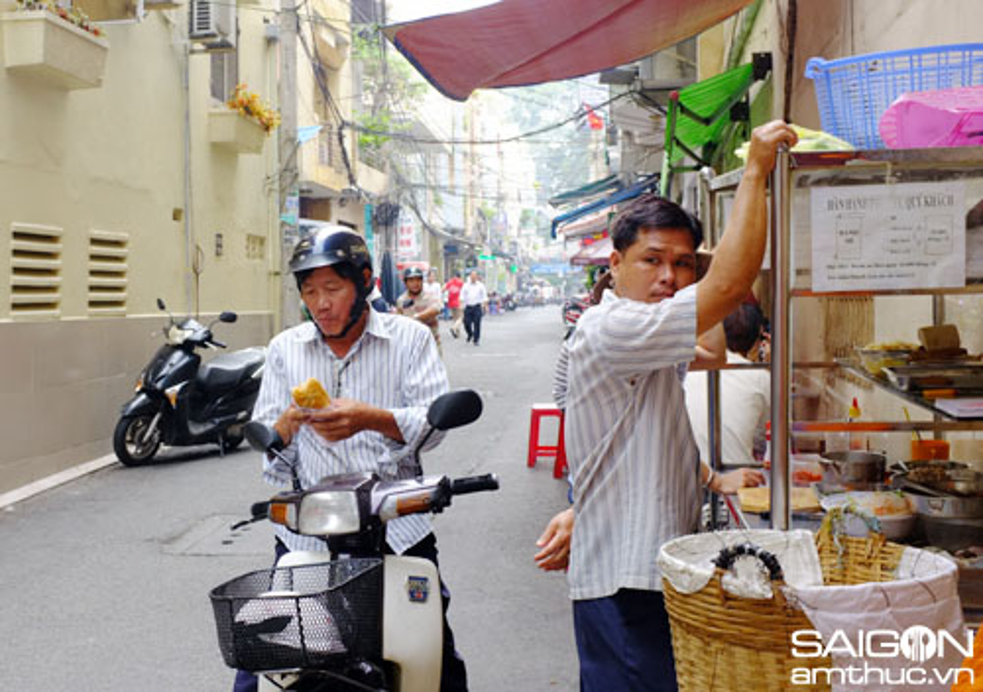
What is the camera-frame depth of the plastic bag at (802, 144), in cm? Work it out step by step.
Edge pixels: (733, 154), (848, 141)
True span parallel to the image plane ≈ 24.6 cm
Span in pixels = √((848 − 733)² + (154 − 141)²) = 116 px
Focal length ≈ 1000 px
Depth = focal length × true span ÷ span in pixels = 1000 × 24.6 ÷ 116 = 212.1 cm
